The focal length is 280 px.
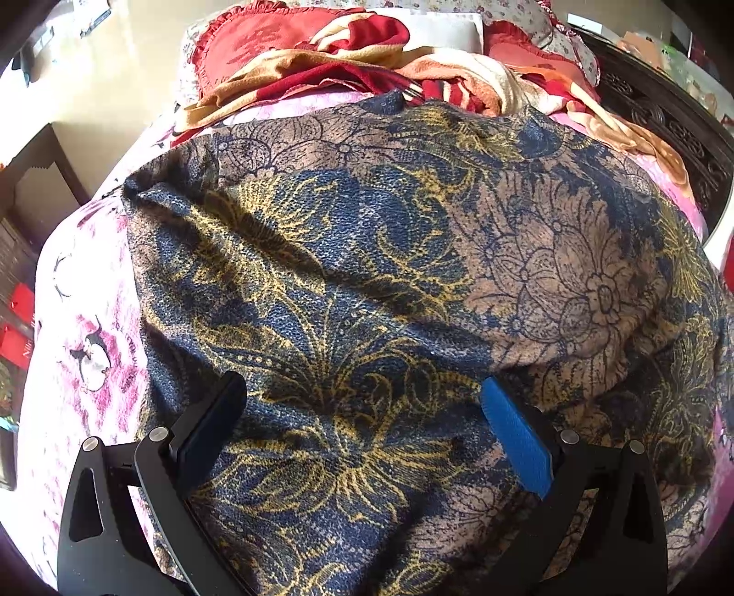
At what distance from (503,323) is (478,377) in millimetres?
27

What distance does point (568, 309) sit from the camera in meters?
0.11

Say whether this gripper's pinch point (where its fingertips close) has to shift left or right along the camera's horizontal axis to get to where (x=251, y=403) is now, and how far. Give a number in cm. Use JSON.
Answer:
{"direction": "left", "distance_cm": 4.9}

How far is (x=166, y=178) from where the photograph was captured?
130 mm

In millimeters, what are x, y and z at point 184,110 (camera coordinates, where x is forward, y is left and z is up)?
(164, 152, 162)

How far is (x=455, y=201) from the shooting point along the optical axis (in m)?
0.13

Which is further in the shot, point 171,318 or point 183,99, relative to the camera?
point 183,99

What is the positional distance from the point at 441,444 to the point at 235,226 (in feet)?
0.46

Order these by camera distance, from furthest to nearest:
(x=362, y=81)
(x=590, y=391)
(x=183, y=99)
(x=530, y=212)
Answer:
(x=183, y=99) > (x=362, y=81) > (x=530, y=212) > (x=590, y=391)

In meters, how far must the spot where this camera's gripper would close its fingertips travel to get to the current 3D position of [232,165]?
0.13

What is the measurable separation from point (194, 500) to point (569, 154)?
1.060 ft

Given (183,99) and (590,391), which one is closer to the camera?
(590,391)

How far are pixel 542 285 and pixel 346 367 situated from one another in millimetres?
102

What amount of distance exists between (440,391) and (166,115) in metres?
0.85

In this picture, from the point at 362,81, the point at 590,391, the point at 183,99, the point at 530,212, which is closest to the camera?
the point at 590,391

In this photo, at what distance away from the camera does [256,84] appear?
0.574ft

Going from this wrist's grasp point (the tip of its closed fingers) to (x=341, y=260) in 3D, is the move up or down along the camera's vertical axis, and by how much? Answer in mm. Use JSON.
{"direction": "up", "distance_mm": 53}

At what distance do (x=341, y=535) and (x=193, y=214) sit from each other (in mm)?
165

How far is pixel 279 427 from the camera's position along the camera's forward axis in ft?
0.36

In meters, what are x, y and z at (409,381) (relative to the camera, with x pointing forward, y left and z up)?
(0.115, -0.020, -0.034)

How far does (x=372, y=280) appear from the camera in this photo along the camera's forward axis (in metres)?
0.12

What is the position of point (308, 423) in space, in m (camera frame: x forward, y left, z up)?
(0.110, 0.023, -0.052)

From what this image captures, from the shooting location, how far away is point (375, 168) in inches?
5.02

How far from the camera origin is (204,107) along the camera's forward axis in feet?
0.56

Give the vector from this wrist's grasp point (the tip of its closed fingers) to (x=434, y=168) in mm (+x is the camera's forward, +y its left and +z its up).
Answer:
(1, -37, 103)

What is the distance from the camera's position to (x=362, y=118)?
146mm

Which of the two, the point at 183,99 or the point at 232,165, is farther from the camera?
the point at 183,99
